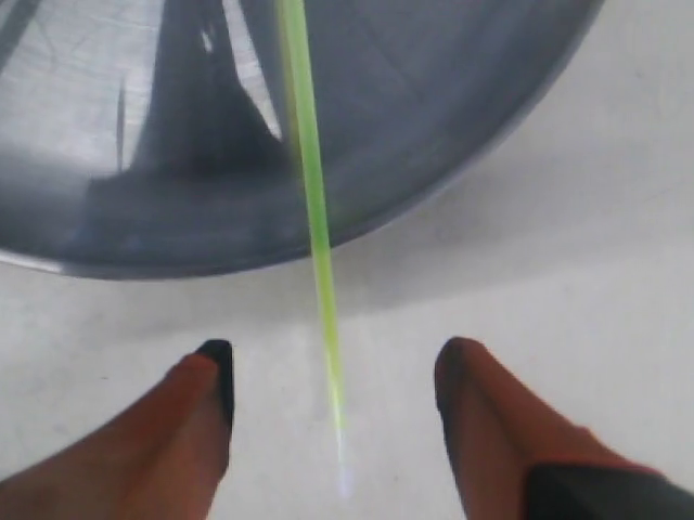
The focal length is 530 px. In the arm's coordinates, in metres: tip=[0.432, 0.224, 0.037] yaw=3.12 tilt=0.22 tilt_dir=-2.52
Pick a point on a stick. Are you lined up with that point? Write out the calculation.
Stick: pixel (309, 173)
Where the gripper would land: (310, 298)
Offset right in the image ≈ -0.001 m
Offset up in the image ≈ 0.040 m
Image right, in the arm's axes = (cos(yaw), sin(yaw)) = (cos(3.12), sin(3.12)) = (-1.000, 0.022)
Image up, in the arm's axes = (-sin(yaw), cos(yaw)) = (-0.022, -1.000)
Move = offset right × image right + offset up × image up = -0.001 × (-1.000, 0.022) + 0.040 × (-0.022, -1.000) = (0.000, -0.040) m
Target = tip + move = (0.432, 0.224) + (0.000, -0.040) = (0.432, 0.184) m
Distance to move = √(0.000² + (-0.040)²) = 0.040 m
Lined up (within 0.02 m)? 0.040 ≥ 0.02, so no
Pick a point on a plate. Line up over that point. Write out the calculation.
Plate: pixel (488, 108)
Where the gripper would land: (310, 298)
Offset right in the image ≈ 0.052 m
Offset up in the image ≈ 0.060 m
Image right, in the arm's axes = (cos(yaw), sin(yaw)) = (cos(3.12), sin(3.12)) = (-1.000, 0.022)
Image up, in the arm's axes = (-sin(yaw), cos(yaw)) = (-0.022, -1.000)
Move = offset right × image right + offset up × image up = 0.052 × (-1.000, 0.022) + 0.060 × (-0.022, -1.000) = (-0.053, -0.059) m
Target = tip + move = (0.432, 0.224) + (-0.053, -0.059) = (0.379, 0.165) m
Distance to move = √((-0.053)² + (-0.059)²) = 0.079 m
Lined up before moving (within 0.02 m)? 0.079 ≥ 0.02, so no
